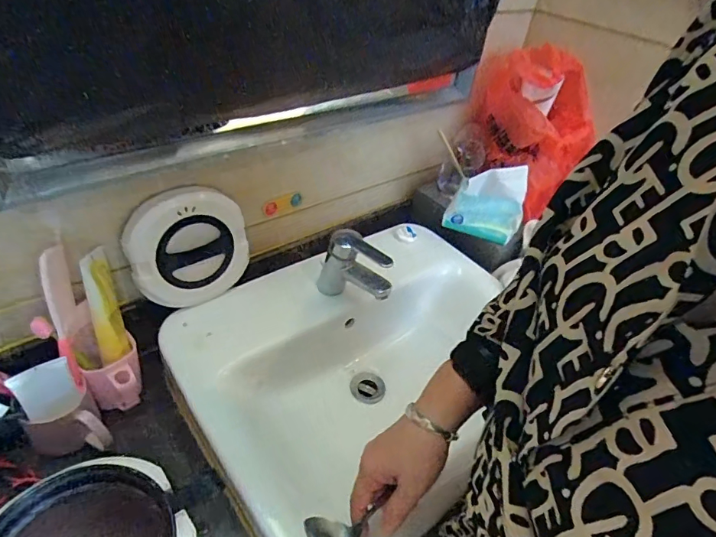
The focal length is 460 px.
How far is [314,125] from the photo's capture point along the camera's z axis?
682mm

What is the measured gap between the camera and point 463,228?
863mm

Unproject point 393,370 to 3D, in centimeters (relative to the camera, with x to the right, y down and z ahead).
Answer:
(6.1, 17.5, 79.0)

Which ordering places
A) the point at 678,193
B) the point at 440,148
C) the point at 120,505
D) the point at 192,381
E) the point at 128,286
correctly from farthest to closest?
the point at 440,148 → the point at 128,286 → the point at 192,381 → the point at 120,505 → the point at 678,193

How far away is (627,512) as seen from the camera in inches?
6.55

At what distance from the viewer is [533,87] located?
887mm

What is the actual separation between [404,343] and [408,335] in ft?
0.056

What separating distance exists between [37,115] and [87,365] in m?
0.330

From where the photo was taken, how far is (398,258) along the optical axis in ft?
2.752

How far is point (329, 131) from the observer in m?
0.704

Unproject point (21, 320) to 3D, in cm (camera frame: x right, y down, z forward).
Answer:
(-43.1, 6.7, 59.2)

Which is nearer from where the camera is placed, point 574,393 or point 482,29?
point 574,393

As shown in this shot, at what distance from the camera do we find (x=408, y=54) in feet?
2.290

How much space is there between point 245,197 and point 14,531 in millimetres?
470

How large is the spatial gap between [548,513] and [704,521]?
0.076 meters

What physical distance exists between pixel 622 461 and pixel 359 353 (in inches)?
24.23

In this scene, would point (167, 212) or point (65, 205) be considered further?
point (167, 212)

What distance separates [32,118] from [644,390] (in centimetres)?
53.3

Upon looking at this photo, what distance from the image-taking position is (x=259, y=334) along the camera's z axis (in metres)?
0.668

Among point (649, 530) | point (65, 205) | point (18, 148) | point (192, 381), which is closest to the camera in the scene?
point (649, 530)

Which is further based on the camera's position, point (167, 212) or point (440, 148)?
point (440, 148)

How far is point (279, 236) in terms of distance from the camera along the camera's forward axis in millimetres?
818

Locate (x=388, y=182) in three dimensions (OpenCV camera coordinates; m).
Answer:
(0.061, -0.171, 0.915)
